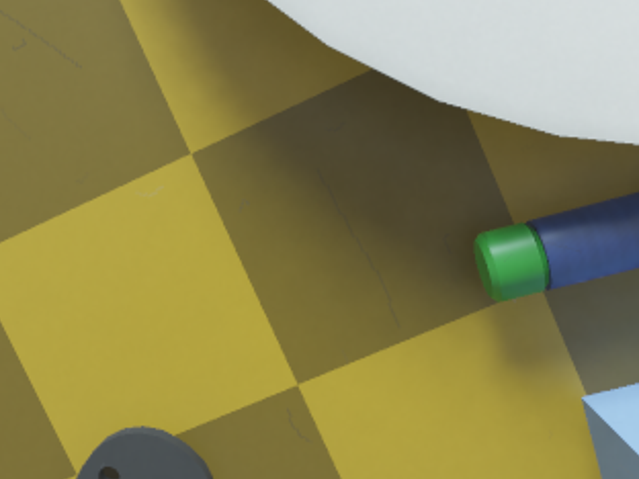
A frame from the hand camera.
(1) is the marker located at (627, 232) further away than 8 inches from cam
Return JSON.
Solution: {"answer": false}
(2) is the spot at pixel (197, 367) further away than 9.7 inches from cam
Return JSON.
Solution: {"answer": false}
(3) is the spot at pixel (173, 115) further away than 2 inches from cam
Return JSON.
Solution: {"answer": true}
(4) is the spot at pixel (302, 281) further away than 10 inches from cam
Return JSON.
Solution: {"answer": false}
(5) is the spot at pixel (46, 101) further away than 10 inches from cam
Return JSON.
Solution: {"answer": false}
